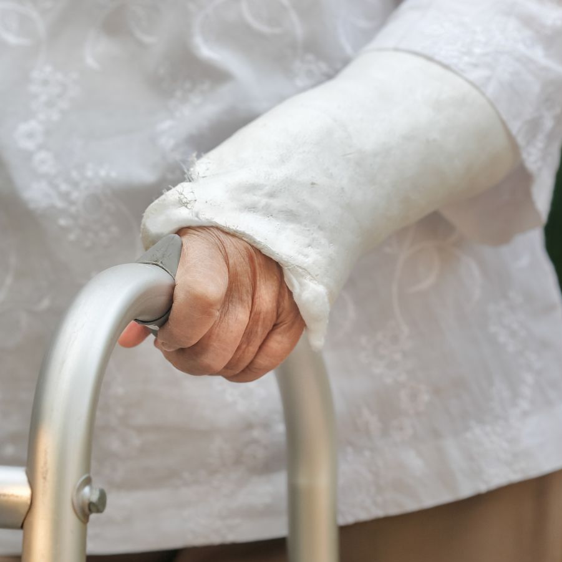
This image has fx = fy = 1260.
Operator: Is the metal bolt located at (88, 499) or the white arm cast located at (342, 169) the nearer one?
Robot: metal bolt
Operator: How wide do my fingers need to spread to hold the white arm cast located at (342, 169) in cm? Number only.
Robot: 8.4
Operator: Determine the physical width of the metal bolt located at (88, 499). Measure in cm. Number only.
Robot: 1.8
